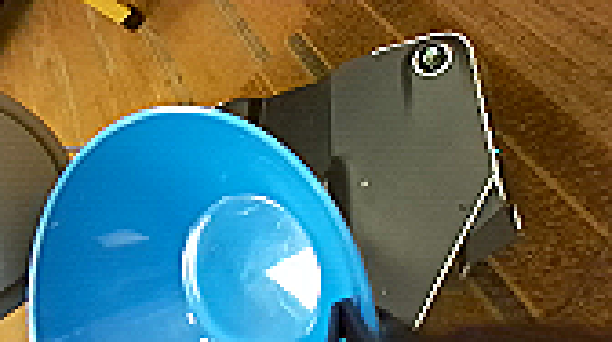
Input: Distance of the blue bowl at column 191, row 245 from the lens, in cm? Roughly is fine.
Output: I'd estimate 20 centimeters.
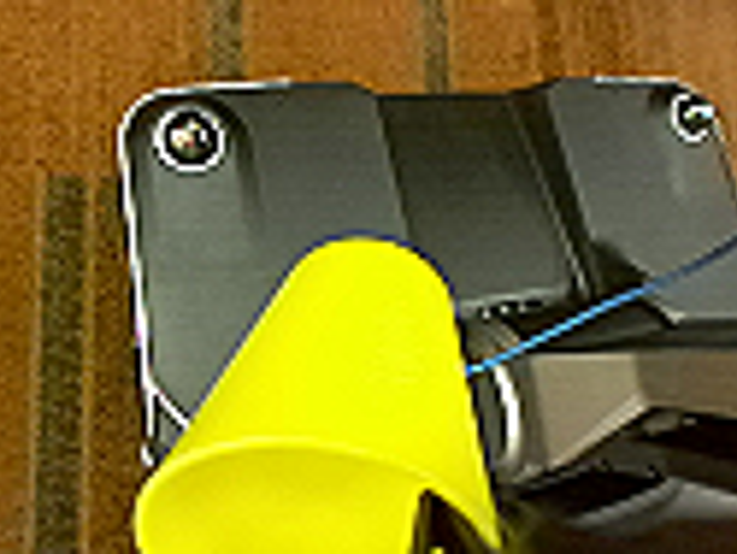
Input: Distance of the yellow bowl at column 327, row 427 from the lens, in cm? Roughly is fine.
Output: I'd estimate 11 centimeters.
